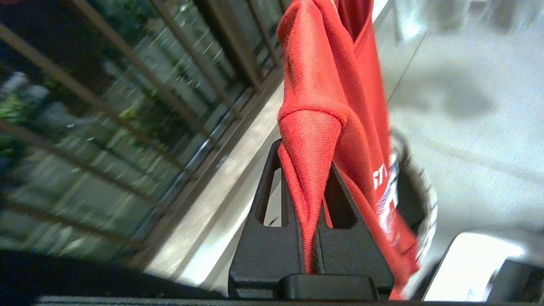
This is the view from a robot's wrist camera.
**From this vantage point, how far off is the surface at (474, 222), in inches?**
approx. 33.6 in

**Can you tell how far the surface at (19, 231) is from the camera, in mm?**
approx. 625 mm

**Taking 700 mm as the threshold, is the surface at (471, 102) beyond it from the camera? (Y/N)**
Y

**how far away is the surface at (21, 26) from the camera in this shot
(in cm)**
approx. 50.0 cm

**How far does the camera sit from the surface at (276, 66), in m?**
approx. 1.022 m

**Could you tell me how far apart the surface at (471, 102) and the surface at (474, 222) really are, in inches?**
approx. 19.0 in

